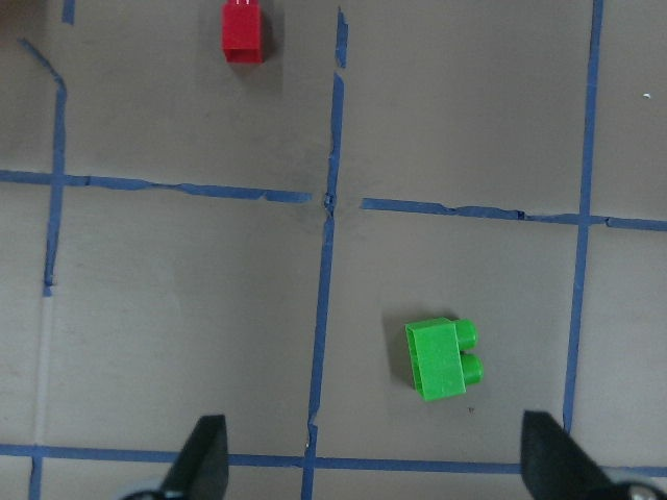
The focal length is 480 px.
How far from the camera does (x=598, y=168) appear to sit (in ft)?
1.494

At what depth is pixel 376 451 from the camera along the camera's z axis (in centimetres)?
45.0

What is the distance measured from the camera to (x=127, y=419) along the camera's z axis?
0.433 meters

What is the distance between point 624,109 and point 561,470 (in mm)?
441

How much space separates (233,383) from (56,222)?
21.1cm

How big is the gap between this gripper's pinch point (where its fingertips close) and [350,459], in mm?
319

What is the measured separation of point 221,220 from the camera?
1.420ft

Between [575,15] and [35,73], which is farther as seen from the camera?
[575,15]

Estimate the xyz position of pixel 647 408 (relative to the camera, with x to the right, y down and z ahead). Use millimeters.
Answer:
(303, 154, 467)

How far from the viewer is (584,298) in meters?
0.459

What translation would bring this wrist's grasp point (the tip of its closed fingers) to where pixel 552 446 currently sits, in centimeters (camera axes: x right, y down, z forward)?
(4.4, -0.7, -3.6)

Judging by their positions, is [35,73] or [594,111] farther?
[594,111]

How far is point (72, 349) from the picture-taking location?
42.8 centimetres

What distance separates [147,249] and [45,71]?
0.579 feet

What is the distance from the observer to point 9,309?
1.387ft

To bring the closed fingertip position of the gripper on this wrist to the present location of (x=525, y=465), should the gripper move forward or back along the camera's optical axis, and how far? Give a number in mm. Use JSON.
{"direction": "back", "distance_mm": 18}

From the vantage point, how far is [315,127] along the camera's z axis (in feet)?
1.427

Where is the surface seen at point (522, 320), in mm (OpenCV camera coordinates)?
(175, 66, 455)

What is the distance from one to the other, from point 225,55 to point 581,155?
336mm

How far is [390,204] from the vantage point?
1.452ft

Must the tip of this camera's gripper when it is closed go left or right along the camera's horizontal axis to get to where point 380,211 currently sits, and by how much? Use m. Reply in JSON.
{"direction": "right", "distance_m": 0.029}

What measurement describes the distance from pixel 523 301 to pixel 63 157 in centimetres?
43.4

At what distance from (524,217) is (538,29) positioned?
6.82 inches

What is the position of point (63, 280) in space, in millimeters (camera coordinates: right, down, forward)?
(-240, 27, 425)
